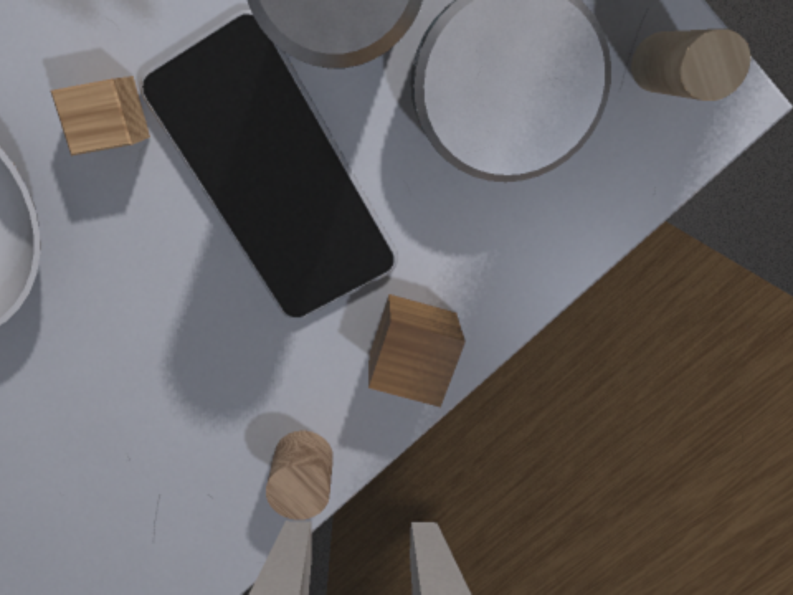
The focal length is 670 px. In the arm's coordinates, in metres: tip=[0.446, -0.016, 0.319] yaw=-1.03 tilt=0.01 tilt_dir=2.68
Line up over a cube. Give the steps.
Cube: at (101, 114)
Going straight down, the gripper lands at: (367, 236)
Error right in the picture ≈ -0.120 m
Error up in the picture ≈ 0.062 m
Picture right, in the arm's axes = (cos(yaw), sin(yaw)) = (cos(-1.03), sin(-1.03)) = (0.515, -0.857)
Picture up, in the arm's axes = (-sin(yaw), cos(yaw)) = (0.857, 0.515)
Move = error right × picture right + error up × picture up = -0.120 × (0.515, -0.857) + 0.062 × (0.857, 0.515) = (-0.009, 0.135) m
New position = tip + move = (0.446, -0.016) + (-0.009, 0.135) = (0.437, 0.119) m
Distance to move = √((-0.009)² + 0.135²) = 0.135 m
Lined up to begin with (within 0.02 m)? 0.135 ≥ 0.02, so no
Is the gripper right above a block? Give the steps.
Block: at (415, 351)
Going straight down, the gripper lands at: (367, 236)
Error right in the picture ≈ 0.023 m
Error up in the picture ≈ -0.050 m
Picture right, in the arm's axes = (cos(yaw), sin(yaw)) = (cos(-1.03), sin(-1.03)) = (0.515, -0.857)
Picture up, in the arm's axes = (-sin(yaw), cos(yaw)) = (0.857, 0.515)
Move = error right × picture right + error up × picture up = 0.023 × (0.515, -0.857) + (-0.050) × (0.857, 0.515) = (-0.031, -0.045) m
New position = tip + move = (0.446, -0.016) + (-0.031, -0.045) = (0.415, -0.061) m
Distance to move = √((-0.031)² + (-0.045)²) = 0.055 m
Lined up (within 0.02 m)? 0.055 ≥ 0.02, so no
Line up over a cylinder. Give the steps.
Cylinder: at (299, 475)
Going straight down, the gripper lands at: (367, 236)
Error right in the picture ≈ -0.036 m
Error up in the picture ≈ -0.124 m
Picture right, in the arm's axes = (cos(yaw), sin(yaw)) = (cos(-1.03), sin(-1.03)) = (0.515, -0.857)
Picture up, in the arm's axes = (-sin(yaw), cos(yaw)) = (0.857, 0.515)
Move = error right × picture right + error up × picture up = -0.036 × (0.515, -0.857) + (-0.124) × (0.857, 0.515) = (-0.125, -0.033) m
New position = tip + move = (0.446, -0.016) + (-0.125, -0.033) = (0.321, -0.049) m
Distance to move = √((-0.125)² + (-0.033)²) = 0.129 m
Lined up to begin with (within 0.02 m)? 0.129 ≥ 0.02, so no
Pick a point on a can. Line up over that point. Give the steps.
Can: at (511, 85)
Going straight down, the gripper lands at: (367, 236)
Error right in the picture ≈ 0.061 m
Error up in the picture ≈ 0.074 m
Picture right, in the arm's axes = (cos(yaw), sin(yaw)) = (cos(-1.03), sin(-1.03)) = (0.515, -0.857)
Picture up, in the arm's axes = (-sin(yaw), cos(yaw)) = (0.857, 0.515)
Move = error right × picture right + error up × picture up = 0.061 × (0.515, -0.857) + 0.074 × (0.857, 0.515) = (0.095, -0.014) m
New position = tip + move = (0.446, -0.016) + (0.095, -0.014) = (0.541, -0.030) m
Distance to move = √(0.095² + (-0.014)²) = 0.096 m
Lined up to begin with (within 0.02 m)? 0.096 ≥ 0.02, so no
